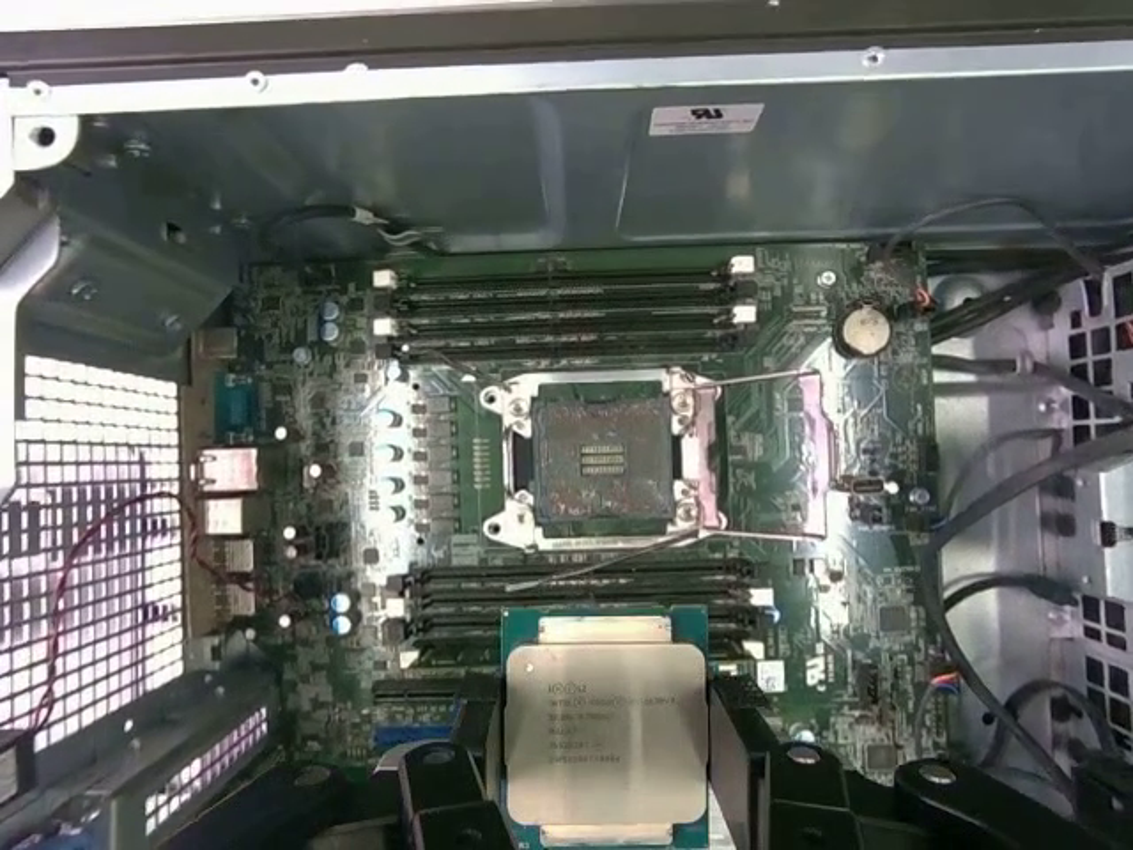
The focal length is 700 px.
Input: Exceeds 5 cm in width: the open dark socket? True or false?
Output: true
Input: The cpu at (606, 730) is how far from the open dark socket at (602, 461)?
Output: Estimated: 16.4 cm.
